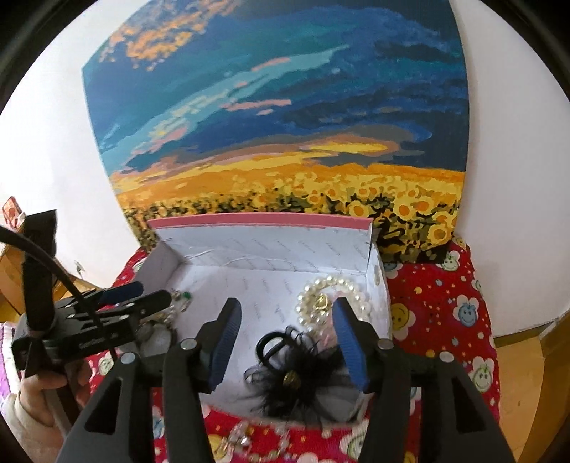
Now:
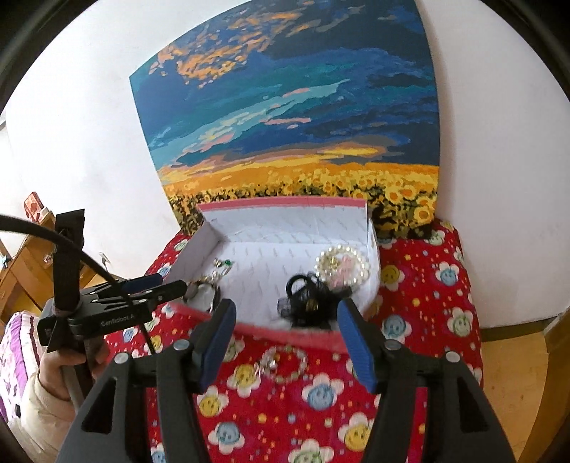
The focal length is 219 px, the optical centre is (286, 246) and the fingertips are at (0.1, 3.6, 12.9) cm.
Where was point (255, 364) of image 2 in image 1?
[223, 439]
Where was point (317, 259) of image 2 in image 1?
[300, 297]
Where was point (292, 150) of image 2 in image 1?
[264, 146]
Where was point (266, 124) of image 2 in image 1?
[229, 110]
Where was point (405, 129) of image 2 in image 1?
[425, 119]
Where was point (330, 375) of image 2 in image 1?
[319, 455]
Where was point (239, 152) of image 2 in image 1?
[194, 152]
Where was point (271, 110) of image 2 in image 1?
[235, 91]
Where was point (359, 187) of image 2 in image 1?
[358, 197]
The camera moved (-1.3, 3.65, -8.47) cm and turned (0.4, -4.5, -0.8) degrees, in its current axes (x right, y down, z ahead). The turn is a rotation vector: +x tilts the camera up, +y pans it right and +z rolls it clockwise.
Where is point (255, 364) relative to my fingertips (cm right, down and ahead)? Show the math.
In image 1: (223, 439)
Lens distortion: too large to triangulate
Depth by eye ≈ 22.4 cm
Right of the camera ≈ -3.6 cm
Down from the camera ≈ 13.6 cm
Offset = (right, down, depth) - fingertips = (-3.6, 13.6, 22.4) - (0.1, 3.6, 12.9) = (-3.7, 10.0, 9.5) cm
Between the fingers? no
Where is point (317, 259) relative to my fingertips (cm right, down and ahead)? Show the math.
In image 1: (300, 297)
Lens distortion: small
With the camera's turn undone = (300, 297) rotated by (-0.4, 4.5, 0.8) degrees = (317, 299)
Shift in y = 299 - 259 = 40 px
Pixels from centre = 299 - 246 = 53 px
Depth = (focal length * move down - pixels from centre * move ahead) / shift = (219 * 3.65 - 53 * (-8.47)) / 40 = (799.35 - (-448.91)) / 40 = 1248.26 / 40 = 31.2 cm
Right of the camera = (x - centre x) * depth / focal length = (317 - 286) * 31.2 / 219 = 4.4 cm
Down from the camera = (y - centre y) * depth / focal length = (259 - 246) * 31.2 / 219 = 1.9 cm
Offset = (right, down, depth) - fingertips = (4.4, 1.9, 31.2) - (0.1, 3.6, 12.9) = (4.3, -1.7, 18.3) cm
Between the fingers? no
